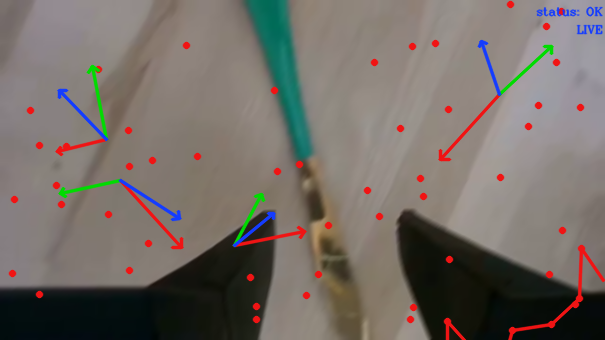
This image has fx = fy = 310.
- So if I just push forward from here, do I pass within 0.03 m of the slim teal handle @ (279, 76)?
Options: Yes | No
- No
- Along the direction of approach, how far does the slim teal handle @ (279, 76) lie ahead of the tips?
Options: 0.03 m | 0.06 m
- 0.06 m
